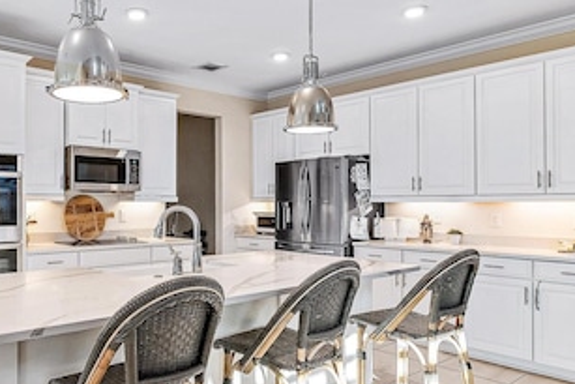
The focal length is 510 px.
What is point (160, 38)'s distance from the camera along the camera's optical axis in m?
4.25

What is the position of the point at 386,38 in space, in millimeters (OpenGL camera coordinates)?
(776, 1303, -4710)

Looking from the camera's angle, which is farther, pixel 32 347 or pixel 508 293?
pixel 508 293

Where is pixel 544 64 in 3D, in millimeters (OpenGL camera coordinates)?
(1827, 942, -4385)

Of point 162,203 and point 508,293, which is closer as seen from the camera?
point 508,293

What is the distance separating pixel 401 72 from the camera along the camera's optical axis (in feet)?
17.9

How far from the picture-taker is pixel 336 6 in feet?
12.6

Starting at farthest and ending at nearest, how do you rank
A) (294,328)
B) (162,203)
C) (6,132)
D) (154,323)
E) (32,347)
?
(162,203) > (6,132) > (294,328) > (32,347) > (154,323)

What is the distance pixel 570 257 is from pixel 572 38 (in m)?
1.72

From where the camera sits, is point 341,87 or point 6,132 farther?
point 341,87

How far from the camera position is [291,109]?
9.93 ft

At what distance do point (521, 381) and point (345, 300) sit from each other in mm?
2460

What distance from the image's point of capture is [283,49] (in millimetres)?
4807

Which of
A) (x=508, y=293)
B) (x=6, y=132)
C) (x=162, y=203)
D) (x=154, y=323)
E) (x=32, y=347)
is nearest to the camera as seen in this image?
(x=154, y=323)

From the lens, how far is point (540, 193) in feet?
14.4

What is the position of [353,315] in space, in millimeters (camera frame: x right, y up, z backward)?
(319, -672, -2899)

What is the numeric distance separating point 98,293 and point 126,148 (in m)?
2.86

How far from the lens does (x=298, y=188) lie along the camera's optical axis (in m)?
5.58

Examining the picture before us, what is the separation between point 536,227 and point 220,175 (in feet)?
10.0

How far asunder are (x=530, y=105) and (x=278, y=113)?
2427mm

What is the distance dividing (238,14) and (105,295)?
2599 mm

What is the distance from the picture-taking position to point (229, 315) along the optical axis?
8.14 ft

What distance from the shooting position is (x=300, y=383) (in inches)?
79.5
